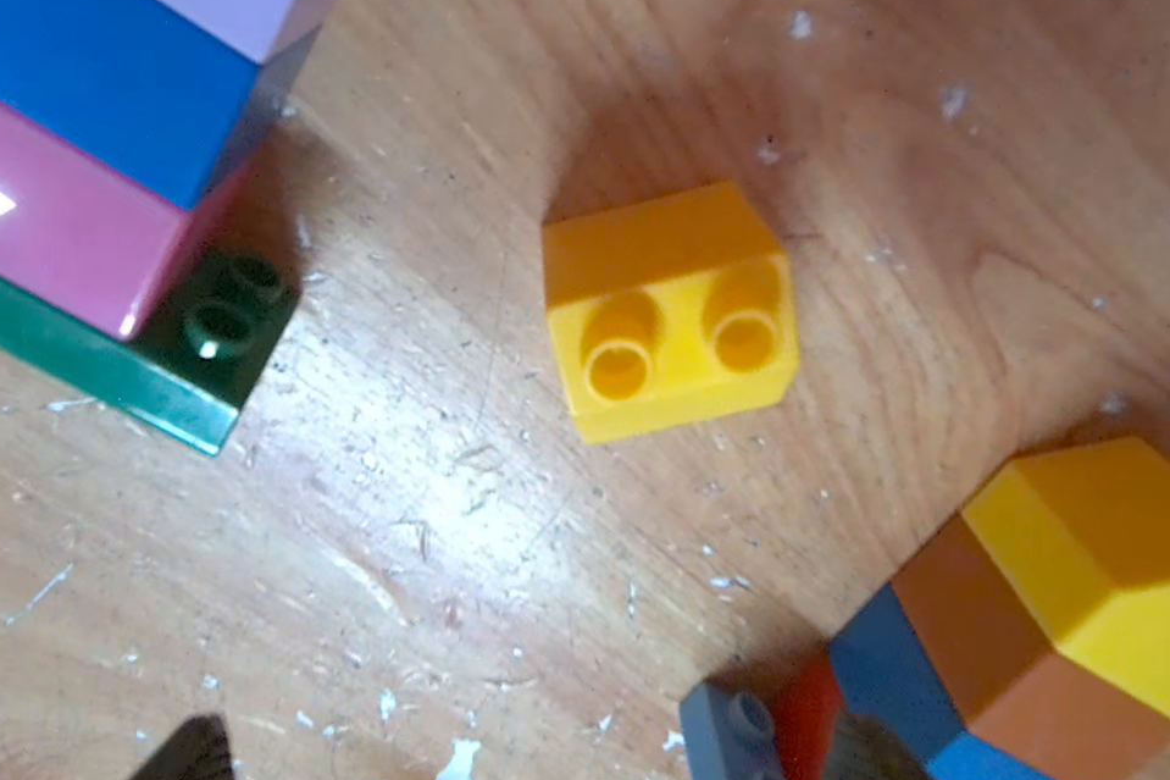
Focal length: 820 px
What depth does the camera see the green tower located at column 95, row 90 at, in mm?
The camera is 92 millimeters from the green tower located at column 95, row 90.

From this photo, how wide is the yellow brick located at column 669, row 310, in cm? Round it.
Roughly 3 centimeters.

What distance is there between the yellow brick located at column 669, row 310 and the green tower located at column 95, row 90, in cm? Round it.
Roughly 7 centimeters in a straight line.

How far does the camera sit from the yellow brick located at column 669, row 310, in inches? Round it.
It's about 4 inches away.

